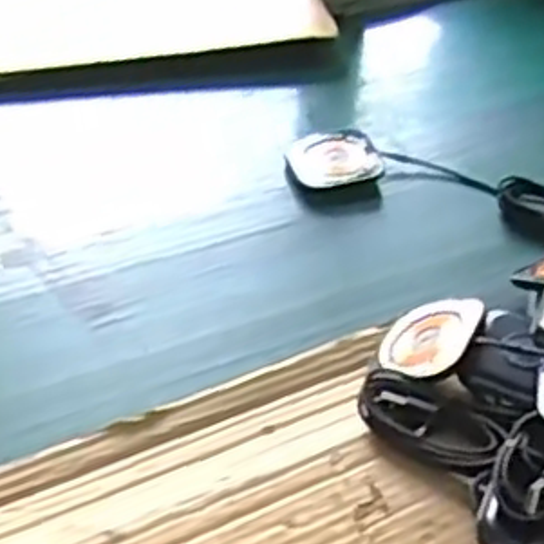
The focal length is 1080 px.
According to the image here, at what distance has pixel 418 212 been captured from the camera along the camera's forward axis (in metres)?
0.703

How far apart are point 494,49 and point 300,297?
35.5 cm

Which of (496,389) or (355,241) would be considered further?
(355,241)

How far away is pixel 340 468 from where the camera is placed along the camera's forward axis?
531 millimetres

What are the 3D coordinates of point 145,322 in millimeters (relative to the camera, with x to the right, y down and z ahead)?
(-70, 28, 621)

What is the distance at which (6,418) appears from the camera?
593 mm

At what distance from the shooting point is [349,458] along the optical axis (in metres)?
0.535

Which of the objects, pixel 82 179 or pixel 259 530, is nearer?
pixel 259 530

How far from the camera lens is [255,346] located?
2.037ft

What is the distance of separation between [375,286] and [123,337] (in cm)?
15.6

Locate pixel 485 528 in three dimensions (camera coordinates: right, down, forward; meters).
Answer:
(0.095, 0.114, 0.486)

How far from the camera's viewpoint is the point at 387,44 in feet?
3.159

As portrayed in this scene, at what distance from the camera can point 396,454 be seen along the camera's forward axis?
1.751 feet

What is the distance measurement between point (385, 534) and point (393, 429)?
5.4 centimetres

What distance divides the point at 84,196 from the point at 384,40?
37.2 cm

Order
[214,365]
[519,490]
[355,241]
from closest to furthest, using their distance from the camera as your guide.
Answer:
[519,490] → [214,365] → [355,241]

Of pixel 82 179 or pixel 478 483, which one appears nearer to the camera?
pixel 478 483

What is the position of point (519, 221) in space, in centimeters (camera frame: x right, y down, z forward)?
(16.0, -3.2, 69.0)

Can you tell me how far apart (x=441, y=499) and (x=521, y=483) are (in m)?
0.050

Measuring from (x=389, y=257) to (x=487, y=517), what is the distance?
0.748 feet

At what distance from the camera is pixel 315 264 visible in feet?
2.200

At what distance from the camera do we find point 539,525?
0.480 m

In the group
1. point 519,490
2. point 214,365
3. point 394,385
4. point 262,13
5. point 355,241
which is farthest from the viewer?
point 262,13
